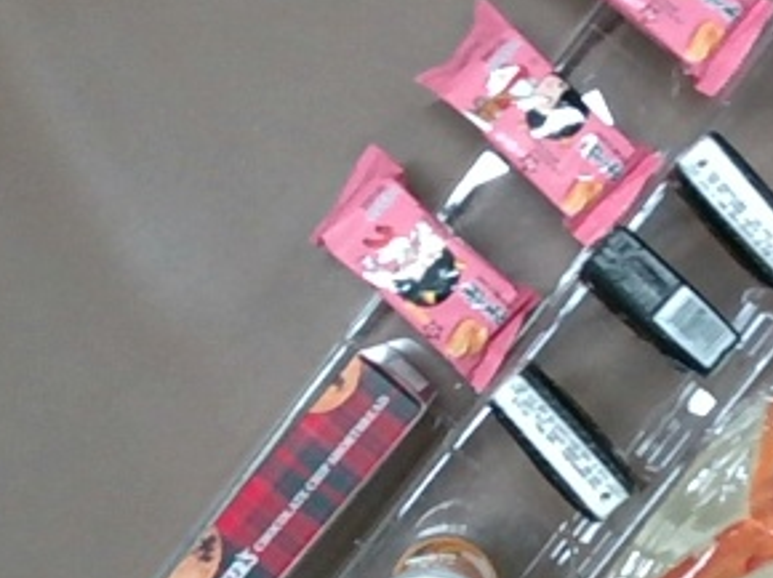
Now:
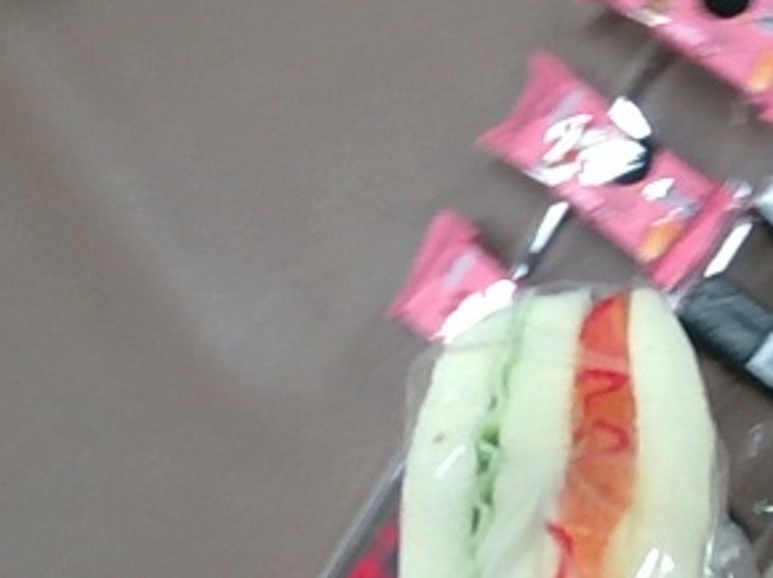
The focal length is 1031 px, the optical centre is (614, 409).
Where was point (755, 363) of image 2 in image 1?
[657, 319]
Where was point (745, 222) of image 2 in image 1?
[664, 184]
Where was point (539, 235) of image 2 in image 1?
[467, 180]
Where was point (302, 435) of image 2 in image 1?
[211, 356]
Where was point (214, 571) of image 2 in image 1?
[108, 483]
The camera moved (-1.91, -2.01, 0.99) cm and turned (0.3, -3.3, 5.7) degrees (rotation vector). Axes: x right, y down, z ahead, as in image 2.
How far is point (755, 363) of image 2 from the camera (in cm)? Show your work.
Same point in image 1: (657, 319)
Lens distortion: small
Without the rotation = (657, 319) rotated by (-0.3, 3.3, -5.7) degrees = (708, 317)
Shift in x = 708 - 755 = -47 px
Pixels from centre = 708 - 614 = 94 px
Depth = (focal length * move right - pixels from centre * move ahead) / shift = (1031 * (-1.91) - 94 * 0.99) / (-47) = (-1969.21 - 93.06) / (-47) = -2062.27 / (-47) = 43.9 cm
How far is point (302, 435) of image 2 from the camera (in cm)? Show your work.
Same point in image 1: (211, 356)
Lens distortion: small
Without the rotation = (211, 356) rotated by (-0.3, 3.3, -5.7) degrees = (275, 399)
Shift in y = 399 - 435 = -36 px
Pixels from centre = 399 - 409 = -10 px
Depth = (focal length * move down - pixels from centre * move ahead) / shift = (1031 * (-2.01) - (-10) * 0.99) / (-36) = (-2072.31 - (-9.9)) / (-36) = -2062.41 / (-36) = 57.3 cm
